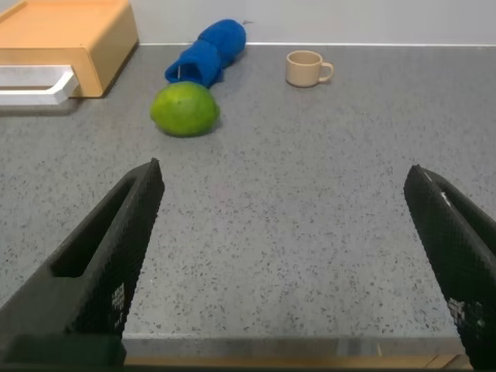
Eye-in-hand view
> In the horizontal range covered by the green fruit at (183, 109) and the handle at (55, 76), is the green fruit at (183, 109) at the left or right end?
right
> If someone pokes the left side of the handle from the camera's perspective, does it slide farther or closer with respect to the green fruit at (183, 109)?
closer
